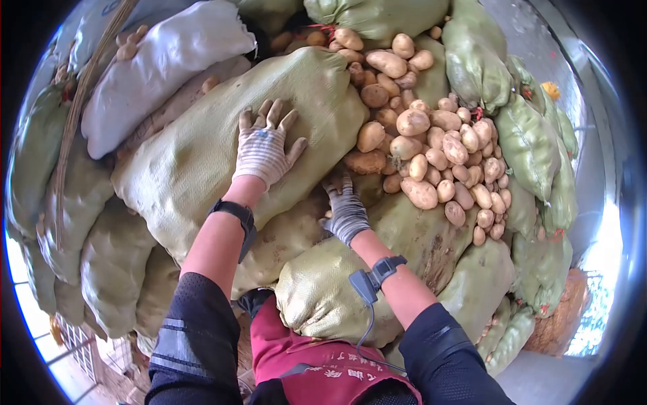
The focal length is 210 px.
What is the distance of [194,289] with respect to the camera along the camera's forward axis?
6.19 inches

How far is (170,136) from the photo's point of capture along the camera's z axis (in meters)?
0.317

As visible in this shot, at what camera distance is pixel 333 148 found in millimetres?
406

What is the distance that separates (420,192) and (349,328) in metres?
0.361

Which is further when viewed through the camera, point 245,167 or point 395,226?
point 395,226

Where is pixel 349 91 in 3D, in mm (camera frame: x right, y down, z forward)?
(70, -276, 434)

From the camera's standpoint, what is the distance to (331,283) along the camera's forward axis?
428mm

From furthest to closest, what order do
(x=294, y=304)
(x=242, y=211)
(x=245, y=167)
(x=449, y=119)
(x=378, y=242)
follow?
1. (x=449, y=119)
2. (x=294, y=304)
3. (x=378, y=242)
4. (x=245, y=167)
5. (x=242, y=211)

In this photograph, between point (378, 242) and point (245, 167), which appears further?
point (378, 242)

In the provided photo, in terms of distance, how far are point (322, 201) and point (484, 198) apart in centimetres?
51.4

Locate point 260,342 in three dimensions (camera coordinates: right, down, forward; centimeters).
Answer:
(-14.3, 31.9, 40.1)

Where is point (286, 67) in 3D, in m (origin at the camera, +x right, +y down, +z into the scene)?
(-0.072, -0.297, 0.360)

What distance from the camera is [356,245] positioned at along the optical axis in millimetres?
400

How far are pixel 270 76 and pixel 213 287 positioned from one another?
1.316 feet

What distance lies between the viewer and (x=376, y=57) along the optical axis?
437mm

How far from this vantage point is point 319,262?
0.458 meters

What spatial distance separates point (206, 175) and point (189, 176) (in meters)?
0.036

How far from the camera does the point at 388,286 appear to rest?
33.7 centimetres

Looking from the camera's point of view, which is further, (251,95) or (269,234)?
(269,234)

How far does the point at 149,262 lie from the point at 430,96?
3.670 ft

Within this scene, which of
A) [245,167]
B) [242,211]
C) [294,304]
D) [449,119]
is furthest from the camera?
[449,119]

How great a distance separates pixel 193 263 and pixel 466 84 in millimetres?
787

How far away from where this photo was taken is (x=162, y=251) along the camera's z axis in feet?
1.822
